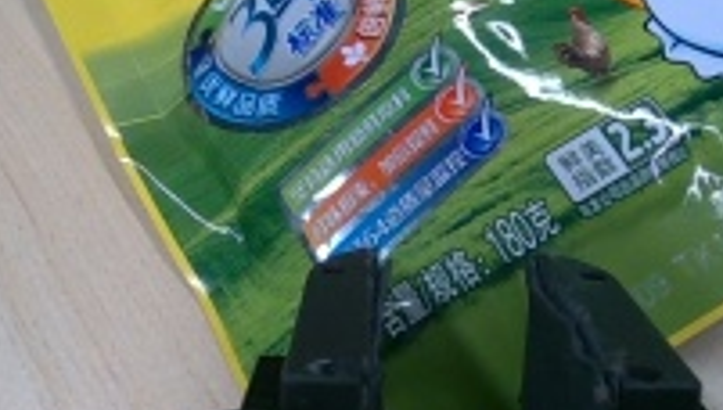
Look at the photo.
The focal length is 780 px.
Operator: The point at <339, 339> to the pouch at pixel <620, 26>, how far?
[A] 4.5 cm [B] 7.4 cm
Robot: [B]
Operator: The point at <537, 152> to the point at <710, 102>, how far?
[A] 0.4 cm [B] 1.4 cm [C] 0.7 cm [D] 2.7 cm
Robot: [D]
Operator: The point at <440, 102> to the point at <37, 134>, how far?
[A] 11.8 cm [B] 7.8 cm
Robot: [B]
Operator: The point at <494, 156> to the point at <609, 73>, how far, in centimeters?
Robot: 2.2 cm
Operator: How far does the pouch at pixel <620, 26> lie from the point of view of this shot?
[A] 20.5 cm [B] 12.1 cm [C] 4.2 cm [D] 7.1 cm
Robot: [B]
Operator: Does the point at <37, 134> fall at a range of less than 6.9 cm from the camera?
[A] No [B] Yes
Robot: [A]
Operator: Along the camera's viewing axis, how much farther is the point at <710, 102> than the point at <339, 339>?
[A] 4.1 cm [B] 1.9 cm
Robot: [A]
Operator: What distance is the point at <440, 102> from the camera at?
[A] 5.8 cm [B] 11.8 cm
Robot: [B]
